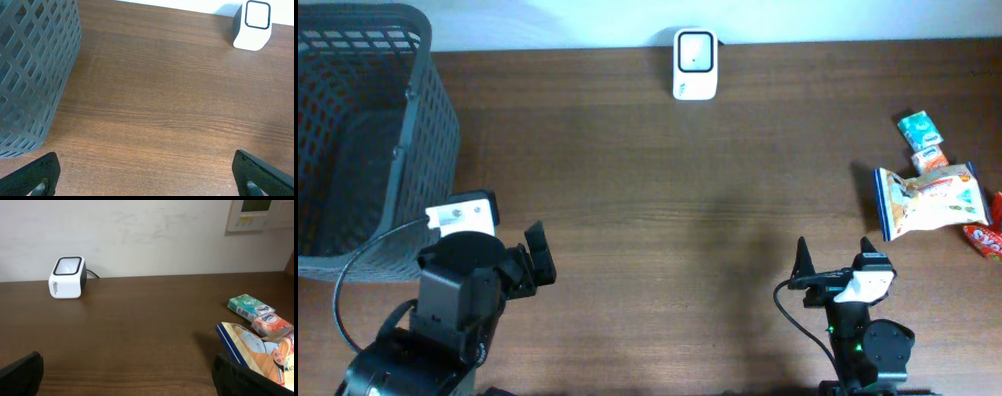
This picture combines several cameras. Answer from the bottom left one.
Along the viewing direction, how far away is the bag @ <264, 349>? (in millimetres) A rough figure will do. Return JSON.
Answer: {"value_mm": 223}
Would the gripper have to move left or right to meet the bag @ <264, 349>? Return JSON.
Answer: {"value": "right"}
